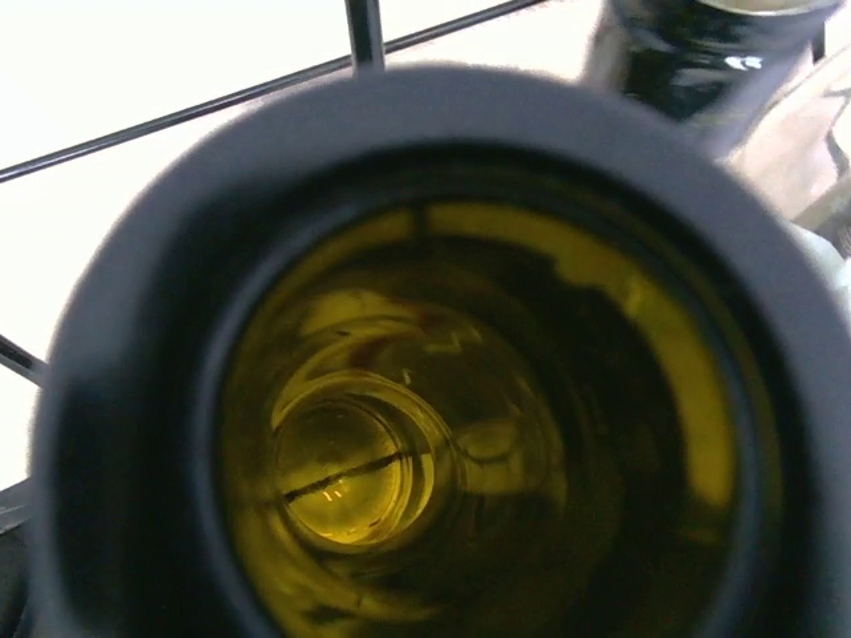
- left/right distance from the fingertips to the dark bottle at <698, 56>
I need it in centimetres.
- That's 5.2 cm to the right.
